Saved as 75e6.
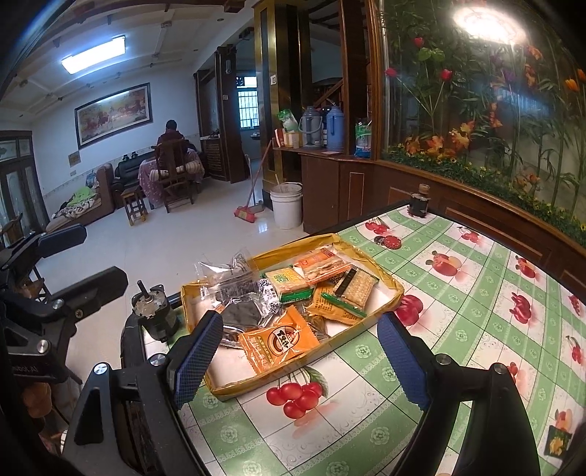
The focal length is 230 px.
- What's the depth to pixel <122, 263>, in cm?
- Roughly 175.6 centimetres from the viewpoint.
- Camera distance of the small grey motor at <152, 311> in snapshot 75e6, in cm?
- Roughly 25.7 centimetres.
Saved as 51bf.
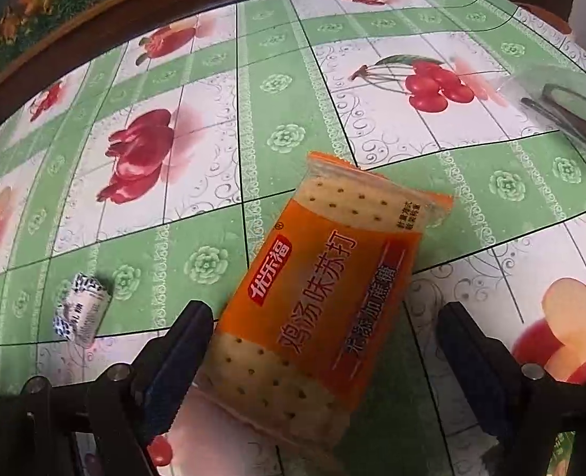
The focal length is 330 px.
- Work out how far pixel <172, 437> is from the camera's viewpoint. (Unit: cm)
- 11.1 centimetres, roughly.
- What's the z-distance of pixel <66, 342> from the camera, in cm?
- Its depth is about 14.1 centimetres.
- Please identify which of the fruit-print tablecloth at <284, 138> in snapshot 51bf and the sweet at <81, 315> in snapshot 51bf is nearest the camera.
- The sweet is nearer.
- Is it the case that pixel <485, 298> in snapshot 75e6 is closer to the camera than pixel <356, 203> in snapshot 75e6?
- Yes
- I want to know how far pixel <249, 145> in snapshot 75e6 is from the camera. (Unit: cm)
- Around 399.4 centimetres.
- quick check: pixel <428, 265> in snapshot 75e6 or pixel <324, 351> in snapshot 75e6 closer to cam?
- I'd say pixel <324, 351> in snapshot 75e6.
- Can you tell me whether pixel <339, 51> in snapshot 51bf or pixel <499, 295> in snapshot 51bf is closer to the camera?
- Pixel <499, 295> in snapshot 51bf is closest.
